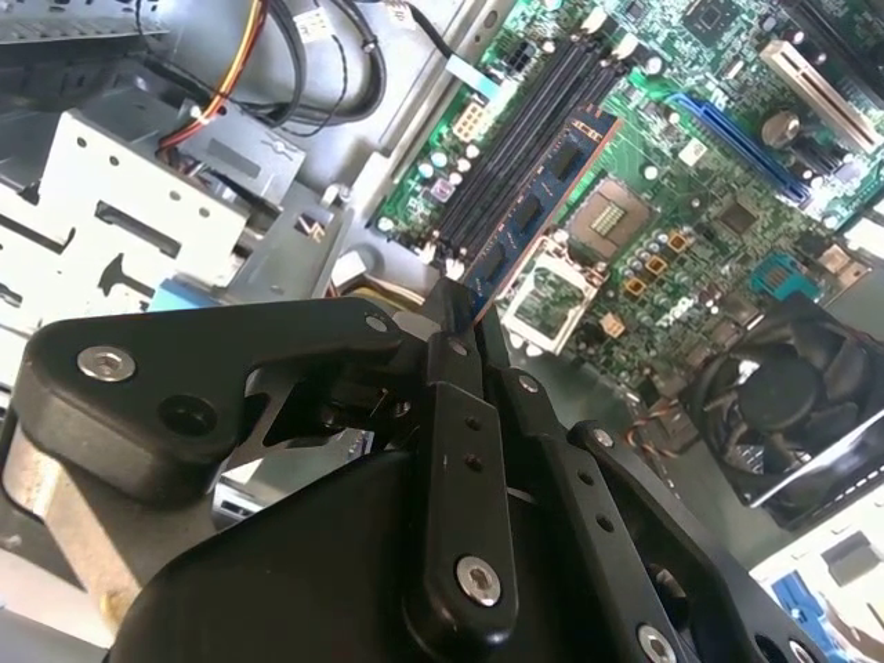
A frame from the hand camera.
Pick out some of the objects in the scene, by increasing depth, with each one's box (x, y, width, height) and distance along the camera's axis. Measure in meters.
1. red and yellow wire: [159, 0, 109, 153], 0.260 m
2. black cooling fan: [685, 296, 199, 233], 0.274 m
3. green motherboard: [376, 0, 508, 388], 0.339 m
4. red and yellow wire: [626, 401, 55, 59], 0.349 m

